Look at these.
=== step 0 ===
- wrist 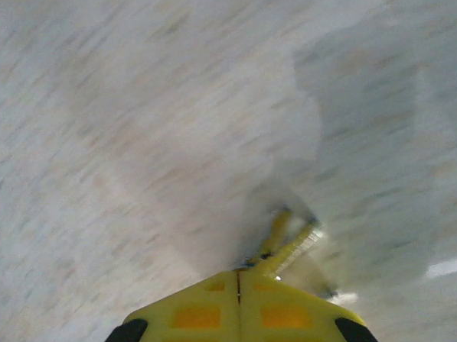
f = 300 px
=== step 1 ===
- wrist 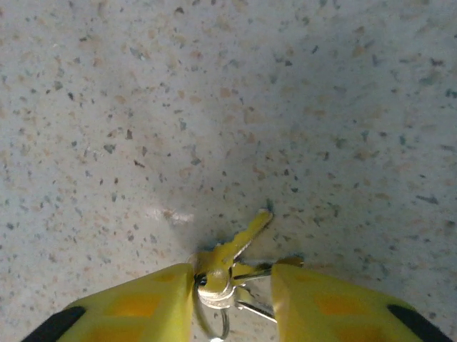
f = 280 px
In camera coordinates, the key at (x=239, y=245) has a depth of 9.1 centimetres.
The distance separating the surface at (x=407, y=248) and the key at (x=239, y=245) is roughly 4.9 centimetres.
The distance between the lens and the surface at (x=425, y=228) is 7.5 centimetres.
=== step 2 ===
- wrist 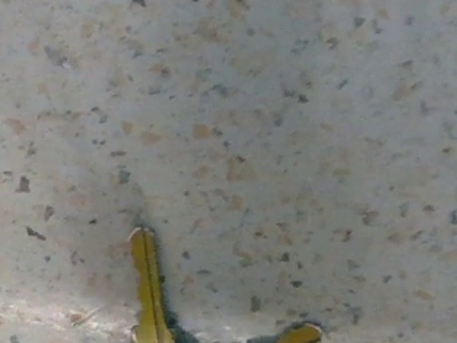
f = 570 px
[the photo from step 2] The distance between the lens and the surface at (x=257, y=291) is 11.2 centimetres.
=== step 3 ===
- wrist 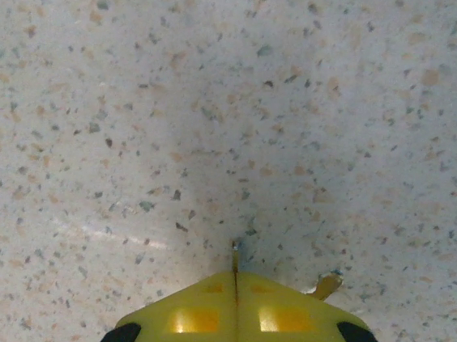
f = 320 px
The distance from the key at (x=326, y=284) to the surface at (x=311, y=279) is 0.5 centimetres.
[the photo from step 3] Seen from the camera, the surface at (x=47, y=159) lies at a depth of 9.3 centimetres.
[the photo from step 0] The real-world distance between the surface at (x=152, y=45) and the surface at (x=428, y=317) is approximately 11.7 centimetres.
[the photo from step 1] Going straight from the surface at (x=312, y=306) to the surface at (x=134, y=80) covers 8.0 centimetres.
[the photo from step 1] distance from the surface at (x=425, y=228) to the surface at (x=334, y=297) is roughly 3.2 centimetres
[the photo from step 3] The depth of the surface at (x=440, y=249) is 9.1 centimetres.
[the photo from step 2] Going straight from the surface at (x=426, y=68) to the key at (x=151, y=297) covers 6.5 centimetres.
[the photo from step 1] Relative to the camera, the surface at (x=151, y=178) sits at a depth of 9.5 centimetres.
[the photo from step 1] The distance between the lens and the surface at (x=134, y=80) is 8.5 centimetres.
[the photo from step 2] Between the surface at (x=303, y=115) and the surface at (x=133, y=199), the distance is 3.4 centimetres.
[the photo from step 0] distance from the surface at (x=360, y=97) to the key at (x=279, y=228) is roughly 4.5 centimetres
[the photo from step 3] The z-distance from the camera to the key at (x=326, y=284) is 9.7 centimetres.
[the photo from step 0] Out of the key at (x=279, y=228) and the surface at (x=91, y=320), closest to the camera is the key at (x=279, y=228).
